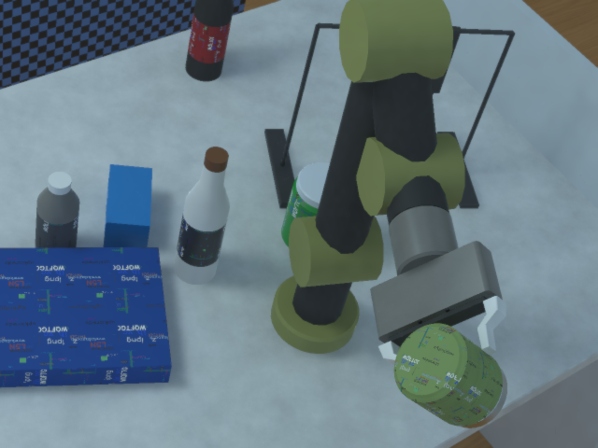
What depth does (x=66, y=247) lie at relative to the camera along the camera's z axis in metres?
1.69

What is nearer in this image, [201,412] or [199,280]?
[201,412]

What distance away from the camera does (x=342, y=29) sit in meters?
1.39

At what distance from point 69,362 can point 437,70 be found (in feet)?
1.95

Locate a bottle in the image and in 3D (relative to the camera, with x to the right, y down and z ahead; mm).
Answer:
(204,222), at (-125, -2, 1638)

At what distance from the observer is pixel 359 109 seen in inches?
55.78

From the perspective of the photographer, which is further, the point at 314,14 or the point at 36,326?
the point at 314,14

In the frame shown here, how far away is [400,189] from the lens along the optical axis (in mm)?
1402

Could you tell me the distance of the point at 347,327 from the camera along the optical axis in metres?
1.69

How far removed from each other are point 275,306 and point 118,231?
0.24 m

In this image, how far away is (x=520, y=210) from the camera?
6.410 feet

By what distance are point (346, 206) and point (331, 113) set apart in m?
0.53

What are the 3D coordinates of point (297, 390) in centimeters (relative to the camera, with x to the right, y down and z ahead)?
(-0.2, 22.1, 165.1)

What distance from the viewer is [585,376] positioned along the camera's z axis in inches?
84.97

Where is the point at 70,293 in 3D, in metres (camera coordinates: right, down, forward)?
(-0.301, 0.092, 1.638)

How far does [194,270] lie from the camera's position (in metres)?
1.71

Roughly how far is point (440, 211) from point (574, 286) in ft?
1.83

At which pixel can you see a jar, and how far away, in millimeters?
[450,376], 1237 millimeters
